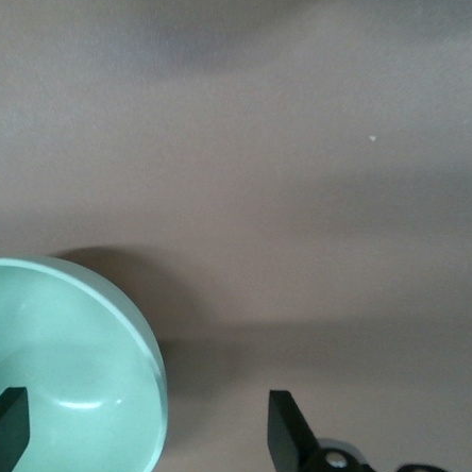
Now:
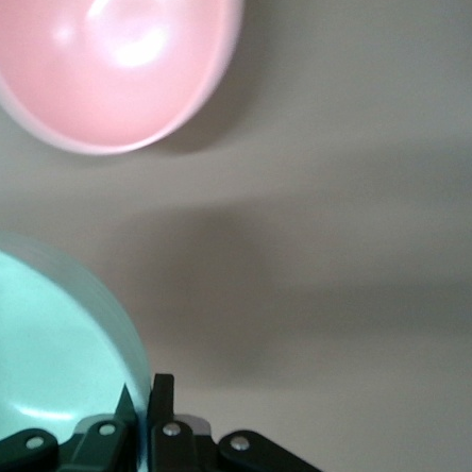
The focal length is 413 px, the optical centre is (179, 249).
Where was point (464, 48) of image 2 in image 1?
[81, 37]
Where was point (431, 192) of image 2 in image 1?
[80, 195]
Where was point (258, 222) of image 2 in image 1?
out of view
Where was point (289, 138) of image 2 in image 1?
out of view
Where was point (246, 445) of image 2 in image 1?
on the gripper
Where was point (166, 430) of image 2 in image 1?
on the gripper
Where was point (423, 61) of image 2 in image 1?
[46, 50]
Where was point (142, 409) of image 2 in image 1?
on the gripper
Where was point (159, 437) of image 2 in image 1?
on the gripper
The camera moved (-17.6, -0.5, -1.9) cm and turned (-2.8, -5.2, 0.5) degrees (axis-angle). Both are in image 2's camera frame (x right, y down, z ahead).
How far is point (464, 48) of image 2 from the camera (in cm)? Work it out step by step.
Same point in image 1: (81, 37)
Lens distortion: small
Without the rotation = (81, 37) rotated by (2.8, 5.2, -0.5) degrees = (116, 16)
Parallax in x = 116 - 464 = -348 px
Pixels from centre = 116 - 179 = -63 px
Depth = (focal length * move right - pixels from centre * move ahead) / parallax = (413 * (-17.6) - (-63) * (-1.9)) / (-348) = (-7268.8 - 119.7) / (-348) = -7388.5 / (-348) = 21.2 cm
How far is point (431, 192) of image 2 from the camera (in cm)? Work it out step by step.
Same point in image 1: (80, 195)
Lens distortion: small
Without the rotation = (80, 195) rotated by (2.8, 5.2, -0.5) degrees = (118, 176)
Parallax in x = 118 - 431 = -313 px
Pixels from centre = 118 - 179 = -61 px
Depth = (focal length * move right - pixels from centre * move ahead) / parallax = (413 * (-17.6) - (-61) * (-1.9)) / (-313) = (-7268.8 - 115.9) / (-313) = -7384.7 / (-313) = 23.6 cm
